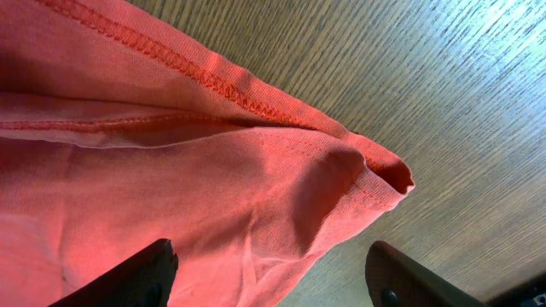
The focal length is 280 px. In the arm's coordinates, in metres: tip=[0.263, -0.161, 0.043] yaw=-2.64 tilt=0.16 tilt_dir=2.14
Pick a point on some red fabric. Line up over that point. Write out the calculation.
Red fabric: pixel (159, 148)
Going straight down, the gripper lands at: (269, 168)
Offset right in the image ≈ -0.051 m
Offset up in the image ≈ 0.012 m
Image right, in the arm's axes = (cos(yaw), sin(yaw)) = (cos(-2.64), sin(-2.64)) = (-0.877, -0.481)
Image up, in the arm's axes = (-sin(yaw), cos(yaw)) = (0.481, -0.877)
Move = offset right · image right + offset up · image up = -0.051 · (-0.877, -0.481) + 0.012 · (0.481, -0.877) = (0.050, 0.014) m
New position = tip + move = (0.263, -0.161) + (0.050, 0.014) = (0.313, -0.147) m
Distance to move = √(0.050² + 0.014²) = 0.052 m
Lined up already (within 0.02 m)? 0.052 ≥ 0.02, so no
